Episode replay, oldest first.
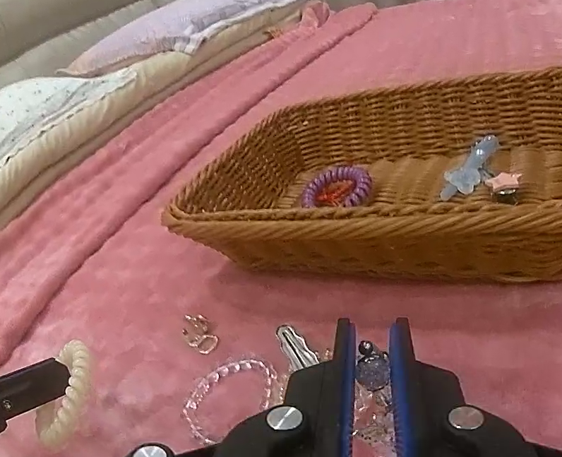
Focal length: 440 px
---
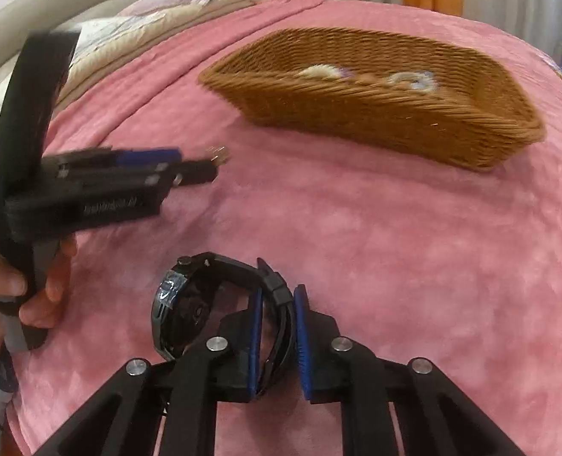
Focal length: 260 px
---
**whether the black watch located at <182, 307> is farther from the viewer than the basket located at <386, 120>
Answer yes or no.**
No

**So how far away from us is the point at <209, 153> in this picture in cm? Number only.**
22.0

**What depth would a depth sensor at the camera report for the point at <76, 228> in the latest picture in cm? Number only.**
9.5

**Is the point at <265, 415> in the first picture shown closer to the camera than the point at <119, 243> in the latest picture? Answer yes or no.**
Yes

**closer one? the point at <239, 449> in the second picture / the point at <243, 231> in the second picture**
point at <239, 449> in the second picture

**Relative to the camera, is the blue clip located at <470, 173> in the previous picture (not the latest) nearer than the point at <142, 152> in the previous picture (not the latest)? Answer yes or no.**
Yes

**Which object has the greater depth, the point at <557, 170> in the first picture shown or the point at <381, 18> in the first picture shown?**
point at <381, 18> in the first picture shown

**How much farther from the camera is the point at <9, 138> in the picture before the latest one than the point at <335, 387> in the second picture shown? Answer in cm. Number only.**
54.1

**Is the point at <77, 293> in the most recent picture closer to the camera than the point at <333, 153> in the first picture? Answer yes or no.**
Yes

